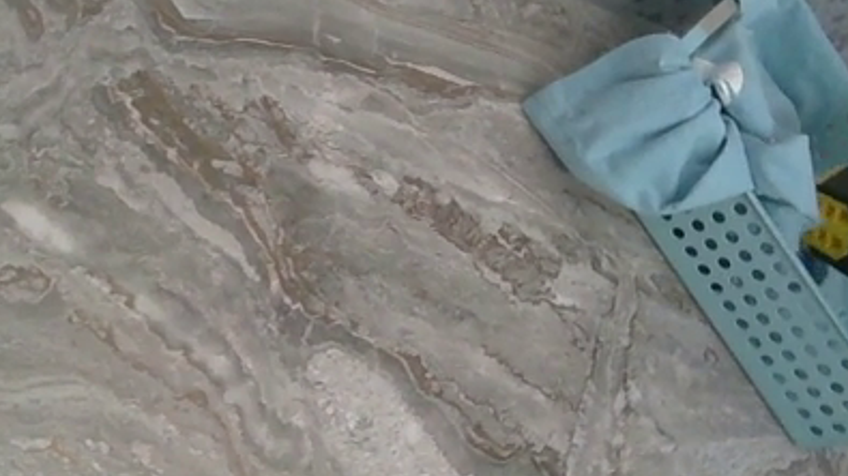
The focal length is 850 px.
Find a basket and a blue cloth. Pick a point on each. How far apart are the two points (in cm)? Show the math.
Basket: at (838, 376), depth ≈ 51.8 cm
Blue cloth: at (632, 123), depth ≈ 49.2 cm
Difference in the image plane ≈ 20.6 cm
Depth difference = 51.8 − 49.2 = 2.6 cm
Distance = √(difference in the image plane² + depth difference²) = √(20.6² + 2.6²) = 20.8 cm
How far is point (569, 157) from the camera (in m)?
0.523
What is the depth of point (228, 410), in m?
0.369
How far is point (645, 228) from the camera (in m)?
0.566
